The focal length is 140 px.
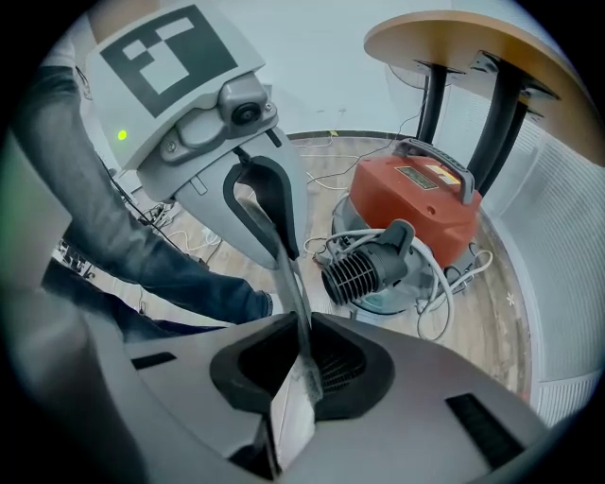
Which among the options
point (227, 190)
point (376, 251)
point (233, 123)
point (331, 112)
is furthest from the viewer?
point (331, 112)

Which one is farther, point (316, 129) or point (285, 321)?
point (316, 129)

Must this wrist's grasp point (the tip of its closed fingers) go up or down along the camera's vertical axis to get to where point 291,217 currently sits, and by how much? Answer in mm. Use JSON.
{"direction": "up", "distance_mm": 75}

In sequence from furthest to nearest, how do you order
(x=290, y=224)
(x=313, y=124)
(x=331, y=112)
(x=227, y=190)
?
(x=313, y=124) > (x=331, y=112) > (x=290, y=224) > (x=227, y=190)

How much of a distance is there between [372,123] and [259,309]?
6.895 ft

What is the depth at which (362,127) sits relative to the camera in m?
1.366

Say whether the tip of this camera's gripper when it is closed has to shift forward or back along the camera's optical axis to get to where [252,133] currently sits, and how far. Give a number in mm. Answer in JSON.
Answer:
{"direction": "back", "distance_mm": 25}

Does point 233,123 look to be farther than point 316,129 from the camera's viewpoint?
No

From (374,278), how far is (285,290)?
9.5cm

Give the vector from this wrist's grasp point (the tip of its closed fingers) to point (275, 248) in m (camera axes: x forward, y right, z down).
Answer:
(0.014, -0.019, -0.049)

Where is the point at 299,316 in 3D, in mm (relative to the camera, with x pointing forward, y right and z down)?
(112, -5, 61)

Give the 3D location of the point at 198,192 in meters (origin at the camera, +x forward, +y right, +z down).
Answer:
(0.077, -0.070, -0.034)

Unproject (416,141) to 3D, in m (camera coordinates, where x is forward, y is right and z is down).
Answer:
(0.159, 0.172, -0.159)

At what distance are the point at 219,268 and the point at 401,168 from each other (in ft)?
2.512

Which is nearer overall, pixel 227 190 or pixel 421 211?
pixel 227 190

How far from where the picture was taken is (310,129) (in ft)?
4.874

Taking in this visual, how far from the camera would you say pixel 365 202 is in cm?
18.8

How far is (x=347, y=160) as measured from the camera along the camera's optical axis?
110.3cm

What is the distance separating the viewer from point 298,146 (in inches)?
55.60

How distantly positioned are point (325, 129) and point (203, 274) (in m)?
1.940

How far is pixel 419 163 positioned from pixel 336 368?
1.024 ft

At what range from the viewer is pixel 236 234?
0.097 metres

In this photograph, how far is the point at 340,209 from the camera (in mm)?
270

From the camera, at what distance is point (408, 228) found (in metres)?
0.114

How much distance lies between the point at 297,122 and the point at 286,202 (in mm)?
1944

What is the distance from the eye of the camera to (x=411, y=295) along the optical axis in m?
0.183

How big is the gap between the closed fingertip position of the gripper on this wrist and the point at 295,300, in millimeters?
13
